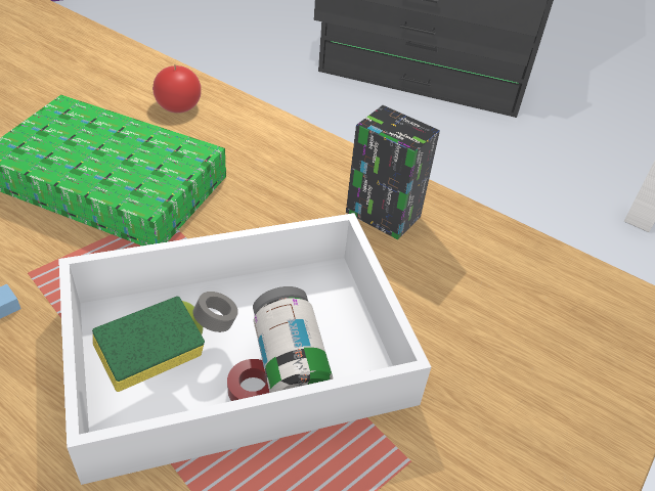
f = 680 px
Depth estimate for the box @ column 104, row 170, please. No need to be exact.
Answer:
about 97 cm
What is the range offset of pixel column 35, row 145 behind the sponge @ column 147, row 343? No need to be exact.
Answer:
about 29 cm
If I'm looking through this camera, how far away is pixel column 55, row 131? No need to be exact.
Answer:
about 103 cm
Seen from the camera, which is farther off, pixel column 184, row 46 or pixel column 199, row 333?
Answer:
pixel column 184, row 46
Which is farther out, pixel column 94, row 123 or pixel column 164, row 413?
Answer:
pixel column 94, row 123
How far into the scene is pixel column 175, row 28, counting from the camera? No need to be exact.
Answer:
about 272 cm
